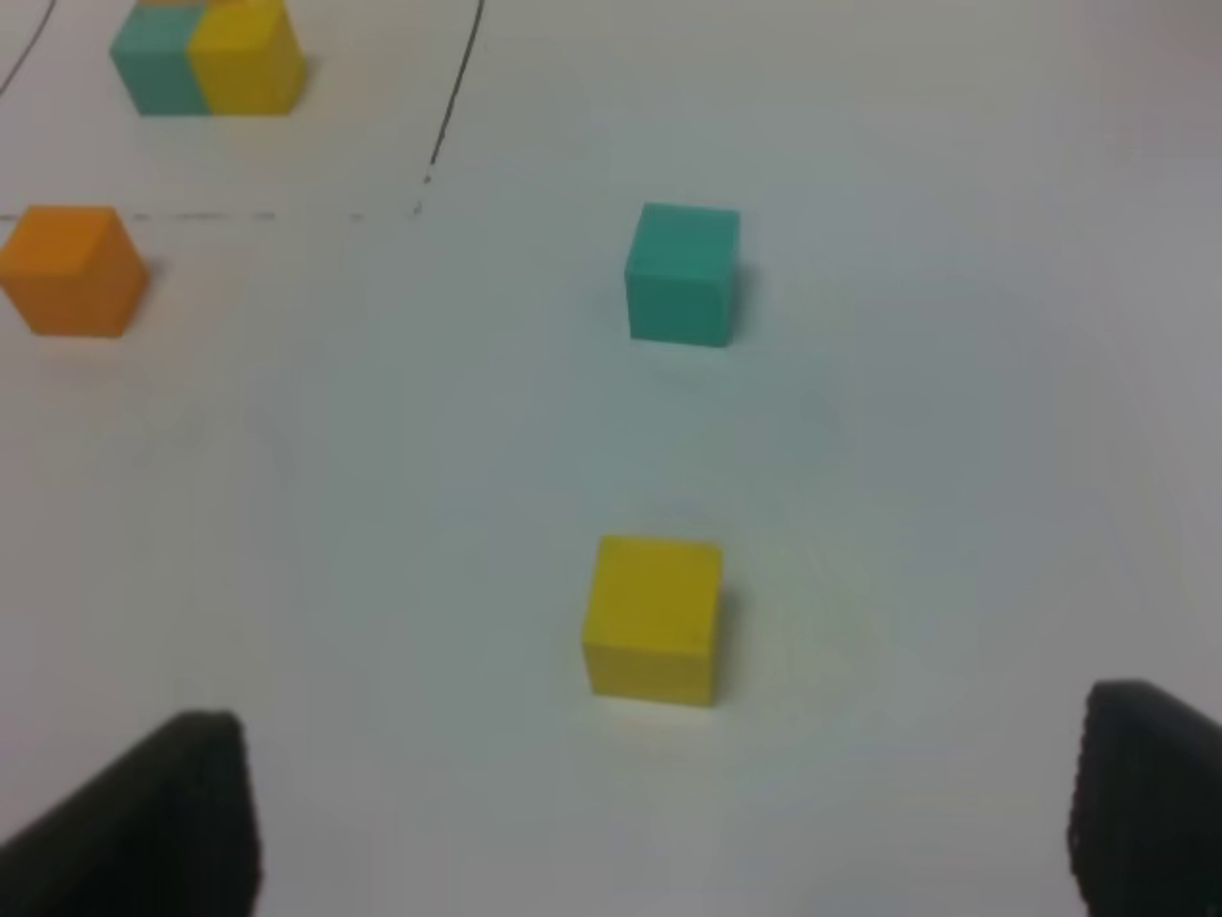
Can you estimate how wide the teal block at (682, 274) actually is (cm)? about 3.9 centimetres
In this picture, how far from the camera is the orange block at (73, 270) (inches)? about 17.1 inches
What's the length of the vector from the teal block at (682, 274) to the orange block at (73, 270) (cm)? about 22.8 centimetres
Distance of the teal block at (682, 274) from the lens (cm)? about 40.6 centimetres
